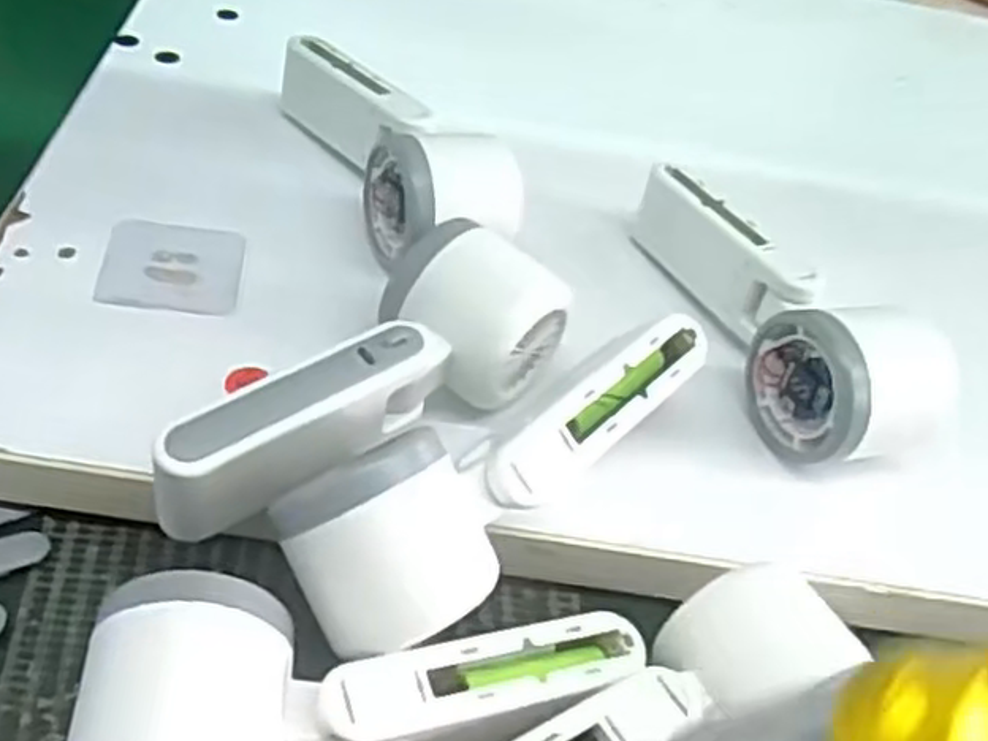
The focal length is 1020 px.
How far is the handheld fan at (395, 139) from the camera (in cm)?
48.1
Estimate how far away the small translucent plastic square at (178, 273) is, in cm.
43.4
